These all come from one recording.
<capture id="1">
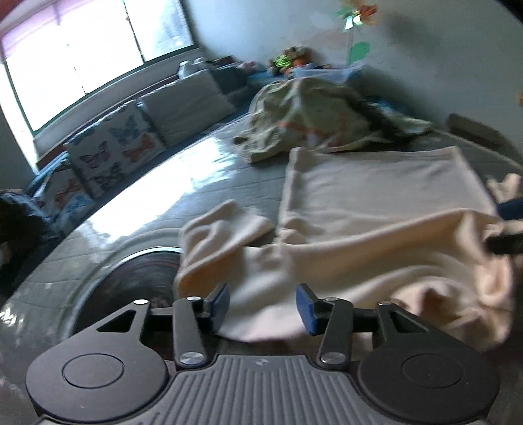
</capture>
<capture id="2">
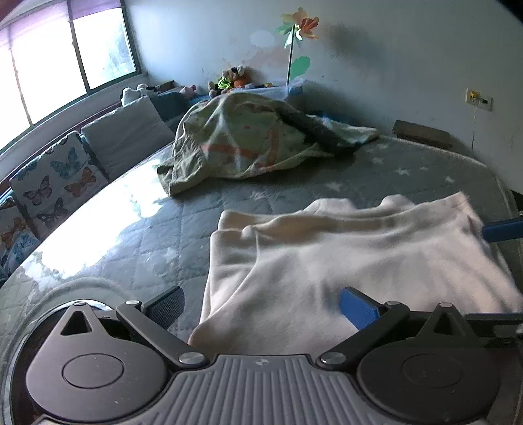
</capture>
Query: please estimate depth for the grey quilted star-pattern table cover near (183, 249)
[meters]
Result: 0.255 m
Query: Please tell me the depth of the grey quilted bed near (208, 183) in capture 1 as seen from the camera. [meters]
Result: 0.396 m
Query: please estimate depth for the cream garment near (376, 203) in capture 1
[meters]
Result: 0.265 m
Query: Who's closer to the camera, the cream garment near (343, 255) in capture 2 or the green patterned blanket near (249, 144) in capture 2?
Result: the cream garment
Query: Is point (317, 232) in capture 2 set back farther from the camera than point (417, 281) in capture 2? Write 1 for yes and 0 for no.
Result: 1
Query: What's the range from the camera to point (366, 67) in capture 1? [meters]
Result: 1.272 m
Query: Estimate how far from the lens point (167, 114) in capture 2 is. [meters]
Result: 1.789 m
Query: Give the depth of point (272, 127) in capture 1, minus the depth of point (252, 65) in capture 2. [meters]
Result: -1.136 m
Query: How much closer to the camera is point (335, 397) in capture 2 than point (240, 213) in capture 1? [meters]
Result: 0.259 m
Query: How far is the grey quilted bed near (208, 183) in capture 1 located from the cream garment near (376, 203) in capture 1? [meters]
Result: 0.264 m
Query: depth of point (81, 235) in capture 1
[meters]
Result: 0.399 m
